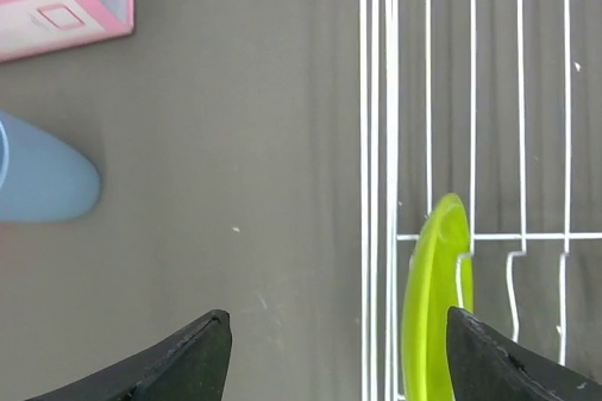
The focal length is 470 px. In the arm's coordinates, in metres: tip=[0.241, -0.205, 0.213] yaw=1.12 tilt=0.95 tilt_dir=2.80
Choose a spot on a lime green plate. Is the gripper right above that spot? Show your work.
Lime green plate: pixel (444, 238)
Going straight down, the gripper lands at: (382, 305)
Gap right in the image ≈ 0.040 m
Gap up in the image ≈ 0.035 m
Image right, in the arm's axes = (cos(yaw), sin(yaw)) = (cos(1.12), sin(1.12)) = (0.436, 0.900)
Image up, in the arm's axes = (-sin(yaw), cos(yaw)) = (-0.900, 0.436)
Move = gap right × image right + gap up × image up = 0.040 × (0.436, 0.900) + 0.035 × (-0.900, 0.436) = (-0.014, 0.051) m
Goal = tip + move = (0.241, -0.205) + (-0.014, 0.051) = (0.227, -0.154) m
Length of the move = √((-0.014)² + 0.051²) = 0.053 m
Lined up (within 0.02 m)? 0.053 ≥ 0.02, so no
